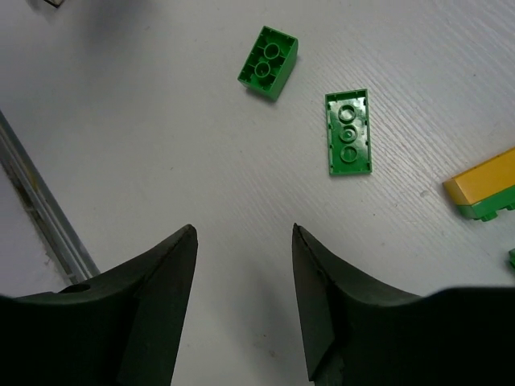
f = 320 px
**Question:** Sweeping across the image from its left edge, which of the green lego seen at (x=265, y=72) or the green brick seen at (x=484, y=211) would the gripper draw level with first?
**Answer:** the green lego

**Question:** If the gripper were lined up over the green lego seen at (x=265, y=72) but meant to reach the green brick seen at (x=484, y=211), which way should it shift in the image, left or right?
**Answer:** right

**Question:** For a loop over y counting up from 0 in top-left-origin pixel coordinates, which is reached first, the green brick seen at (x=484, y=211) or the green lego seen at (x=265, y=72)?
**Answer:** the green lego

